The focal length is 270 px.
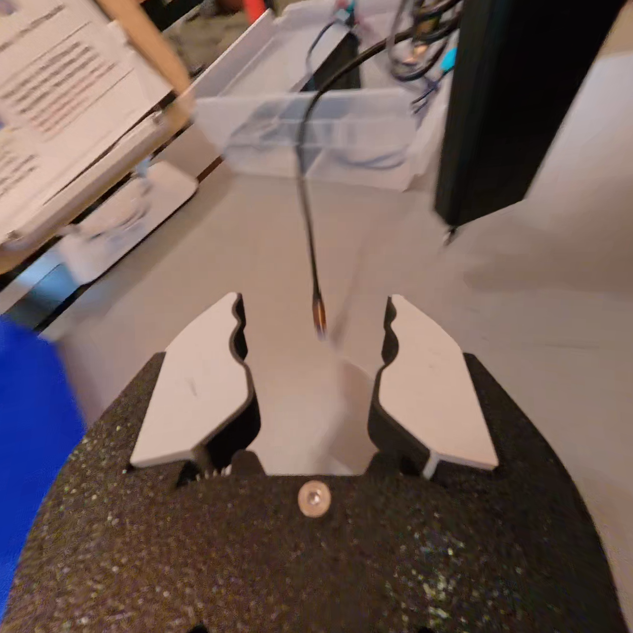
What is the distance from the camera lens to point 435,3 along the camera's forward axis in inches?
6.38

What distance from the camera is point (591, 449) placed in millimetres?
157

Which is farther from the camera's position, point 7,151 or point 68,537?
point 7,151

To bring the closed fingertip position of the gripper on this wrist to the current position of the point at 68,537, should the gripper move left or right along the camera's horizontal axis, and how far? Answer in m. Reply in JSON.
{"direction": "left", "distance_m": 0.044}

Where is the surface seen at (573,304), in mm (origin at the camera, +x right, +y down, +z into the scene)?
(188, -9, 194)

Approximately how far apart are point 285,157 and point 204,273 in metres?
0.17

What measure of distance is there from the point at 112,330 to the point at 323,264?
0.27 meters

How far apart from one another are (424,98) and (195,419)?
0.40 meters

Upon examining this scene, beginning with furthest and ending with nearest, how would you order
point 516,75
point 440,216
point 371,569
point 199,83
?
point 199,83 > point 440,216 > point 516,75 > point 371,569

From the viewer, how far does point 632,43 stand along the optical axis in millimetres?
294

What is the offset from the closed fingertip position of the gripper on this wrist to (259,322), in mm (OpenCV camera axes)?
(-57, 17, 123)

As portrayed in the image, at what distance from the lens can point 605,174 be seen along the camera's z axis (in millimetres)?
233

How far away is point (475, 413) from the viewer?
69 millimetres

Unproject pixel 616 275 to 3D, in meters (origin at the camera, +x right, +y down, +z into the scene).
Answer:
(0.220, -0.030, 0.195)

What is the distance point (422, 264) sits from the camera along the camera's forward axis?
0.24 meters

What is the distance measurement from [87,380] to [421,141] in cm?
42.3

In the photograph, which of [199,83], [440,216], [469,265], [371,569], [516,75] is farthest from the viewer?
[199,83]

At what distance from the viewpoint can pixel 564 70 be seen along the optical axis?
0.321 feet

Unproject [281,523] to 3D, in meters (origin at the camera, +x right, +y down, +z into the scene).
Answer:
(-0.006, 0.036, 0.046)

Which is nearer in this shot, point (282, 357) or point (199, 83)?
point (282, 357)

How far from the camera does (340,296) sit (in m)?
0.25

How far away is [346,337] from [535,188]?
225 mm

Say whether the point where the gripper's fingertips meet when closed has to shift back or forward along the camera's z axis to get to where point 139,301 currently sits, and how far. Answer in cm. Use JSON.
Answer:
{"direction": "forward", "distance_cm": 18.9}

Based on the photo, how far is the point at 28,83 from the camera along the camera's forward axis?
25.4 cm

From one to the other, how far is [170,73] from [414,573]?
464mm

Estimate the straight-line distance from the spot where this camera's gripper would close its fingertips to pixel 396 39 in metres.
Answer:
0.25

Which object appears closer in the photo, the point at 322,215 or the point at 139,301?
the point at 322,215
